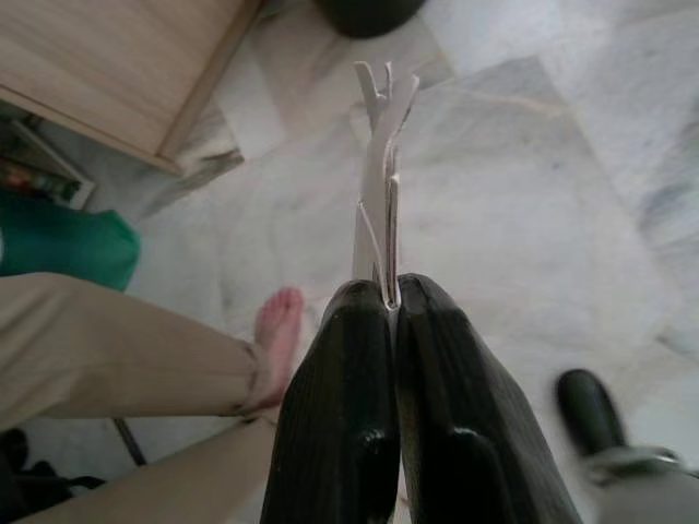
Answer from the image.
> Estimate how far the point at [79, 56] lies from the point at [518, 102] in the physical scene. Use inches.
Around 27.1 in, point to point.
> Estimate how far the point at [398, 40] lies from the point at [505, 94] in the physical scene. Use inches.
Around 9.4 in, point to point.
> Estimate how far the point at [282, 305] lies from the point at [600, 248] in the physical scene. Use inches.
Around 20.5 in, point to point.
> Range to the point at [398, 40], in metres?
Looks like 0.835 m.
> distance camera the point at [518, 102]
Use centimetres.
Estimated at 72.4 cm.
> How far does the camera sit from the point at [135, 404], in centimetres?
The depth is 47.1 cm.
